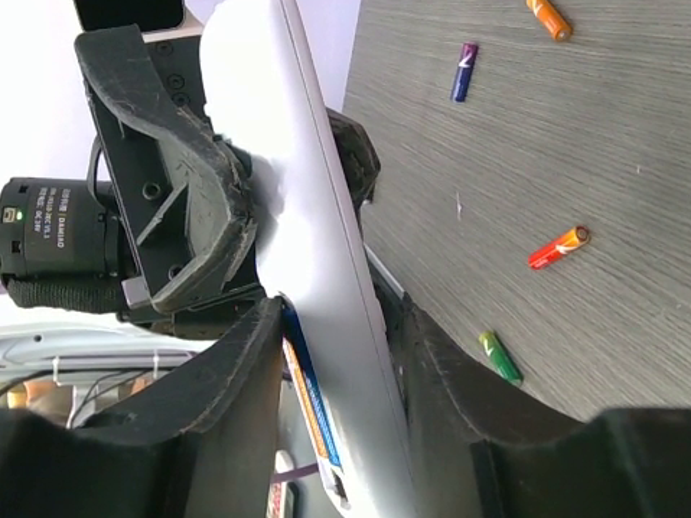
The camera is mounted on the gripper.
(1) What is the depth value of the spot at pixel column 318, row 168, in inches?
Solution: Looks like 4.8 in.
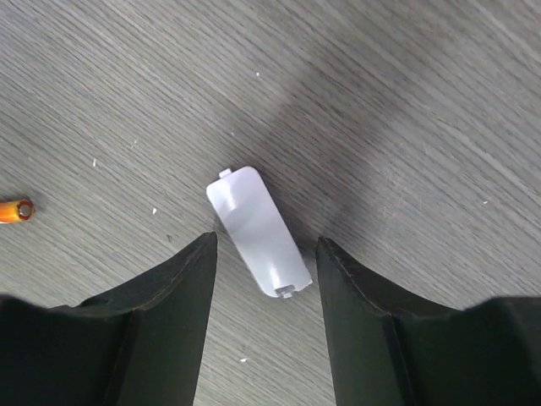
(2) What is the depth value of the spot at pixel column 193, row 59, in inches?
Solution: Looks like 5.1 in.
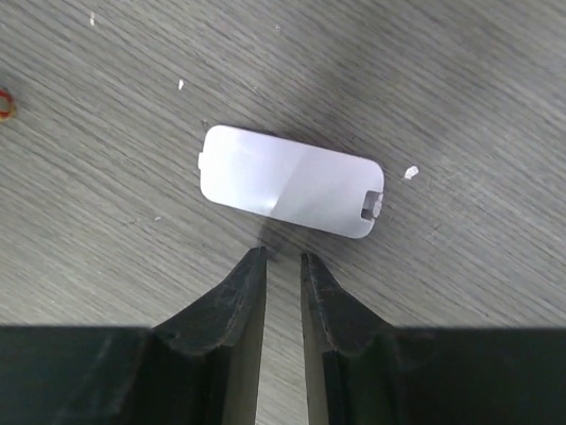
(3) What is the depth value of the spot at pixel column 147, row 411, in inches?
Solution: Looks like 1.6 in.
